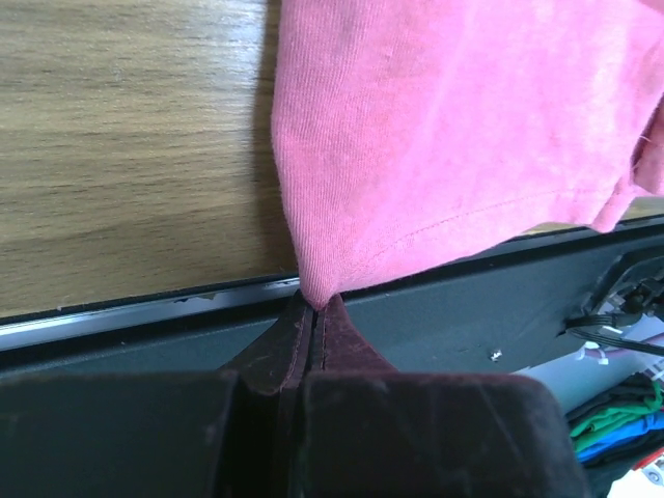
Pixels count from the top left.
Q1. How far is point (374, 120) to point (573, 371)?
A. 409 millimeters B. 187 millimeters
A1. A

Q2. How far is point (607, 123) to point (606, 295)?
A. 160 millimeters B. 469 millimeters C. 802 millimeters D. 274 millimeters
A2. A

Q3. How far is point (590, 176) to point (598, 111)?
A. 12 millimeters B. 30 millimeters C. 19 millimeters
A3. B

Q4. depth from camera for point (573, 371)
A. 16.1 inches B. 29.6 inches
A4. A

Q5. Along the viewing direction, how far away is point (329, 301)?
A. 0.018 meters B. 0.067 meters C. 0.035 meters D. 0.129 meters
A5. D

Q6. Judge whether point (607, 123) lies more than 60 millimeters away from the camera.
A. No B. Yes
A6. B

